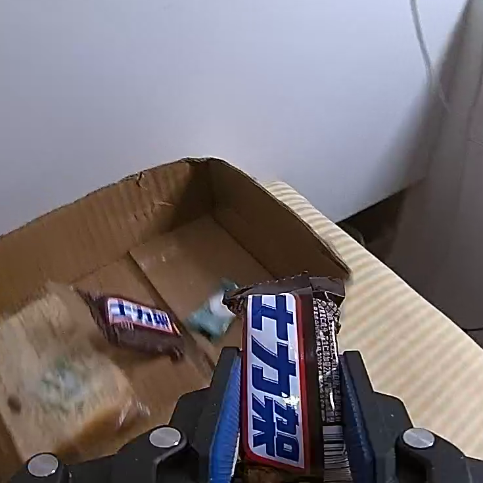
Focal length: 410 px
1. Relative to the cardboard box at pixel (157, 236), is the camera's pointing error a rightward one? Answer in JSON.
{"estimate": "yes"}
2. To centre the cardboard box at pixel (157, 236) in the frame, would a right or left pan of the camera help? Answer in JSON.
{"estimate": "left"}
